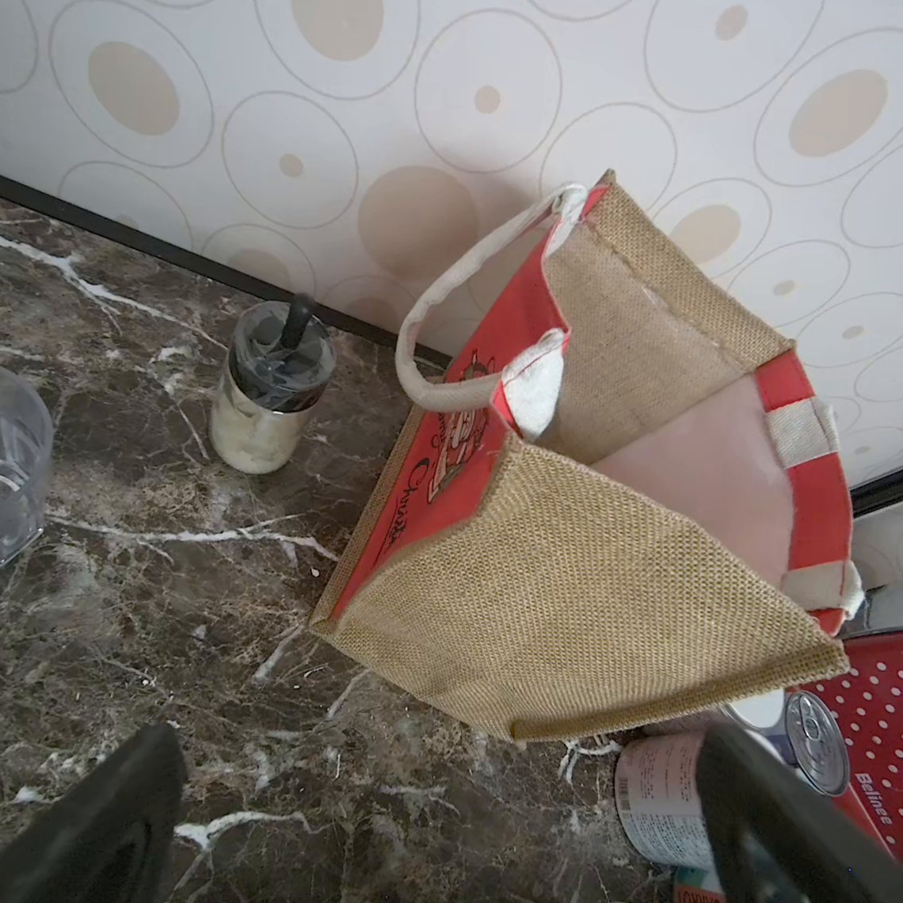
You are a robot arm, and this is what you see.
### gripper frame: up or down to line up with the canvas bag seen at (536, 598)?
Move the gripper down.

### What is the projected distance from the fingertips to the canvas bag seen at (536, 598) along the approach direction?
Around 14.8cm to go.

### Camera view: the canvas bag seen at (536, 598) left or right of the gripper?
For the canvas bag seen at (536, 598), it's right.

